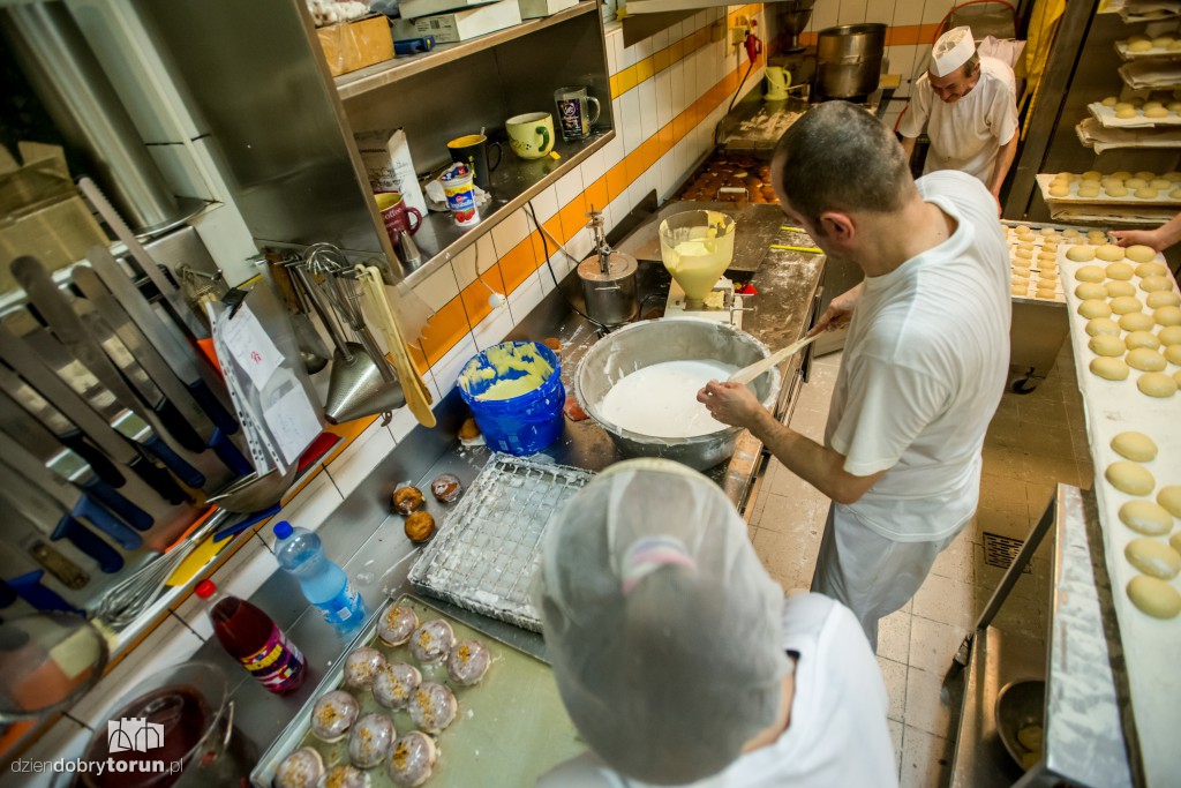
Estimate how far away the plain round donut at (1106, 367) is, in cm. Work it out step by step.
Opposite edges: (1089, 367), (1129, 370)
True size across the view ≈ 13.2 cm
Apparent size = √((1129 − 1089)² + (370 − 367)²) = 40 px
Focal length ≈ 530 px
Distance from the camera = focal length × true size / apparent size = 530 × 13.2 / 40 = 174.9 cm
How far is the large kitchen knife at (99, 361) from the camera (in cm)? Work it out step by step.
Opposite edges: (19, 257), (197, 490)
True size across the view ≈ 44.8 cm
Apparent size = √((197 − 19)² + (490 − 257)²) = 293 px
Distance from the camera = focal length × true size / apparent size = 530 × 44.8 / 293 = 81.0 cm
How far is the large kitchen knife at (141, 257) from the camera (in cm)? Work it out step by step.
Opposite edges: (80, 178), (205, 336)
True size across the view ≈ 32.6 cm
Apparent size = √((205 − 80)² + (336 − 178)²) = 201 px
Distance from the camera = focal length × true size / apparent size = 530 × 32.6 / 201 = 86.0 cm
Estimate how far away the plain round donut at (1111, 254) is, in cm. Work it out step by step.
Opposite edges: (1095, 252), (1125, 252)
True size across the view ≈ 12.6 cm
Apparent size = 1125 − 1095 = 30 px
Distance from the camera = focal length × true size / apparent size = 530 × 12.6 / 30 = 222.6 cm
